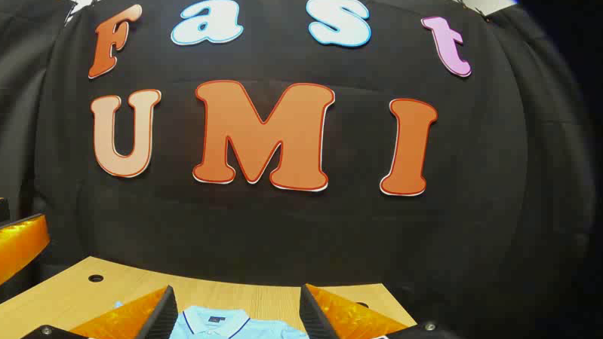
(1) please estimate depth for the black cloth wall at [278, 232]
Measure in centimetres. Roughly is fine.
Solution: The camera is separated from the black cloth wall at [278, 232] by 66cm.
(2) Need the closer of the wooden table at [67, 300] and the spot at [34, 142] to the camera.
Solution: Between the spot at [34, 142] and the wooden table at [67, 300], the nearer to the camera turns out to be the wooden table at [67, 300].
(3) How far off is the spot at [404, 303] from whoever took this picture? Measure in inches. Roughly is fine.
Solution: The estimated depth of the spot at [404, 303] from the camera is 28in.
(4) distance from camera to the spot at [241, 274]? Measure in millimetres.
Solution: In camera coordinates, the spot at [241, 274] has a depth of 674mm.
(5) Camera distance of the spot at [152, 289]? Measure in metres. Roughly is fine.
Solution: The spot at [152, 289] is at a depth of 0.53m.
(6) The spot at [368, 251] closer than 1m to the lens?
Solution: yes
